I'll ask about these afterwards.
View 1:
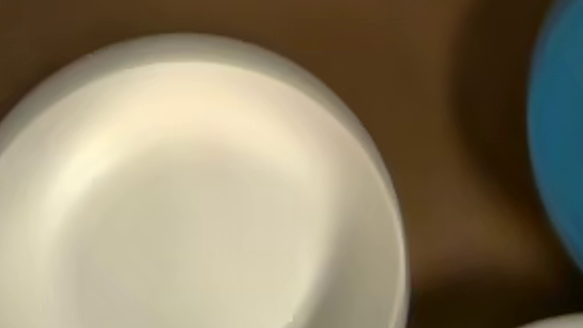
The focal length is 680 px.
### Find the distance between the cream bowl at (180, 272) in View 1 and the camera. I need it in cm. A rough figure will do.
approximately 34 centimeters

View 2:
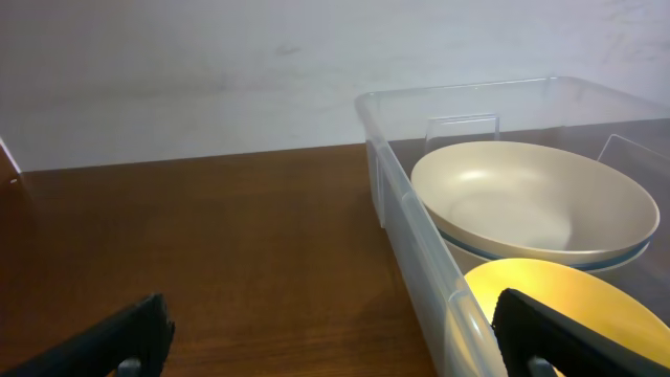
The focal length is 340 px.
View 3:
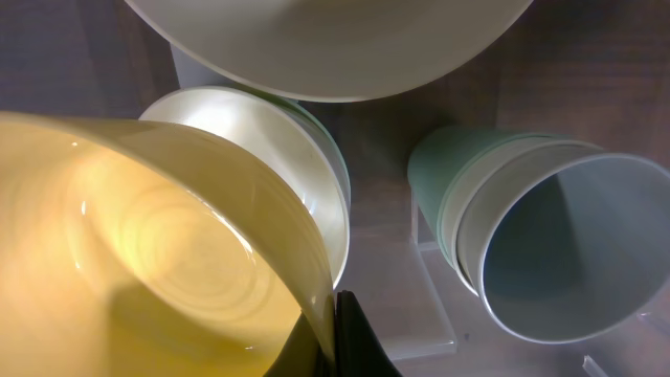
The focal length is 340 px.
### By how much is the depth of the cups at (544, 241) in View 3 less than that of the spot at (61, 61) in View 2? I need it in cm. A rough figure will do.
36 centimeters

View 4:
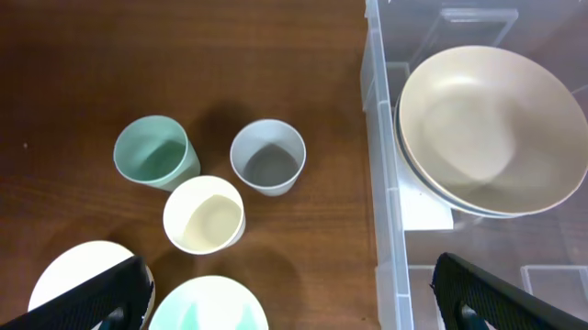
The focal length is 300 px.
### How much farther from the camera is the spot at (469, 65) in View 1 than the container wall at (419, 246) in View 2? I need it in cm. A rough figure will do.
18 centimeters

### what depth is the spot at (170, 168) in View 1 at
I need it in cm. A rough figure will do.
approximately 36 centimeters

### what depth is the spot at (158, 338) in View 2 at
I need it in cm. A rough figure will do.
approximately 9 centimeters

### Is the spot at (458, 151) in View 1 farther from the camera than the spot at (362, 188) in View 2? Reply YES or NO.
NO

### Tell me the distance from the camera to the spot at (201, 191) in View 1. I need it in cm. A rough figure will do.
approximately 35 centimeters

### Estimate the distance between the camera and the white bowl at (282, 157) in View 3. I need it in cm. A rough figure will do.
approximately 16 centimeters

